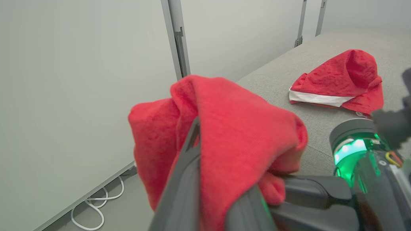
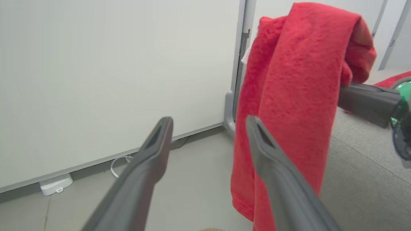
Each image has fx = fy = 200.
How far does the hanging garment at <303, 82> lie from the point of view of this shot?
The hanging garment at <303, 82> appears at a camera distance of 5.5 inches.
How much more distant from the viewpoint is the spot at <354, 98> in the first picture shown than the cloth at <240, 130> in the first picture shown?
Behind the cloth at <240, 130> in the first picture shown, at a greater camera distance, sits the spot at <354, 98> in the first picture shown, by 12.6 inches.
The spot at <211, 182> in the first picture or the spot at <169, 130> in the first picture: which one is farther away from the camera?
Between the spot at <211, 182> in the first picture and the spot at <169, 130> in the first picture, the more distant from the lens is the spot at <169, 130> in the first picture.
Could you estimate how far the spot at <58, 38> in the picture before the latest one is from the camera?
The spot at <58, 38> in the picture before the latest one has a depth from the camera of 18.2 inches.
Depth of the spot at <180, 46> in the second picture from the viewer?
As far as I can tell, the spot at <180, 46> in the second picture is 25.7 inches from the camera.
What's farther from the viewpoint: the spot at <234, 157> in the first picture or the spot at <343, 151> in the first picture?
Ranking the spot at <234, 157> in the first picture and the spot at <343, 151> in the first picture by depth, the farther comes out as the spot at <343, 151> in the first picture.
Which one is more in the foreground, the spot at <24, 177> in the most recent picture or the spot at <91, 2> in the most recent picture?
Comparing the spot at <24, 177> in the most recent picture with the spot at <91, 2> in the most recent picture, the nearer to the camera is the spot at <91, 2> in the most recent picture.
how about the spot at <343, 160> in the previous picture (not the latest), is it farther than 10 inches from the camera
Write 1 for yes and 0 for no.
0
